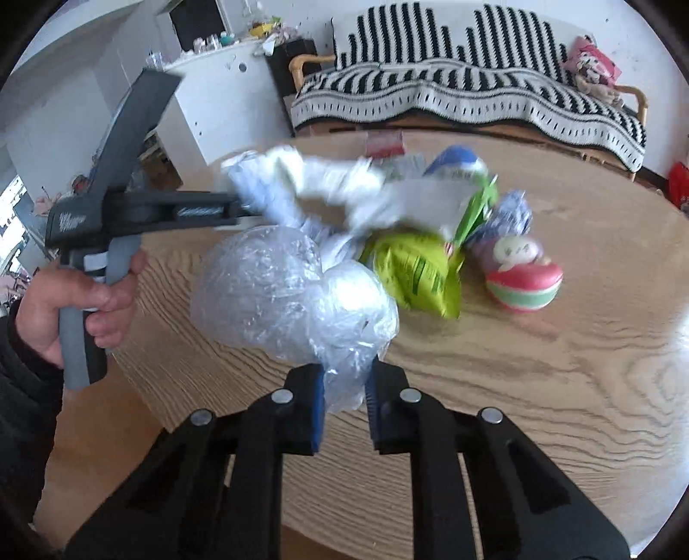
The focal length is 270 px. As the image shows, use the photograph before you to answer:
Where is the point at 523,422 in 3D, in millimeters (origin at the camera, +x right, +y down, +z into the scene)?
(107, 85, 116)

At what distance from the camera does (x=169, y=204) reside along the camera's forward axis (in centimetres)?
10.7

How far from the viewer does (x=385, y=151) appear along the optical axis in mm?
317

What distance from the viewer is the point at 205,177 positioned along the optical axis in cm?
49.1

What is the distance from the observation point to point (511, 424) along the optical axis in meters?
0.06

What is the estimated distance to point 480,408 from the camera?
5.17 inches

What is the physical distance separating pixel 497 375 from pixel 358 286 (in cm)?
11.1

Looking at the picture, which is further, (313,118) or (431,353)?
(313,118)

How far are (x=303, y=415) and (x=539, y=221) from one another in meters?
0.28

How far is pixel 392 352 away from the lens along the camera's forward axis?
0.17 meters

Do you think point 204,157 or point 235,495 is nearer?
point 235,495

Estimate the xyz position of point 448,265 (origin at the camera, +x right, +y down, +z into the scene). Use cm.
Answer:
(6.5, -1.1, 15.8)

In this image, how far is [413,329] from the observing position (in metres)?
0.18

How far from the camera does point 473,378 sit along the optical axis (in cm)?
14.5

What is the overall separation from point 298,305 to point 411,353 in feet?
0.32

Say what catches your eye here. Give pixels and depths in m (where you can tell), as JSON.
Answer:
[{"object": "clear crumpled plastic bag", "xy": [293, 293]}, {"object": "green packet", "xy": [414, 272], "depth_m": 0.150}]

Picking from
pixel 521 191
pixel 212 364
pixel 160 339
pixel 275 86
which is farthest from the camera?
pixel 275 86

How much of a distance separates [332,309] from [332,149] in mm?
387
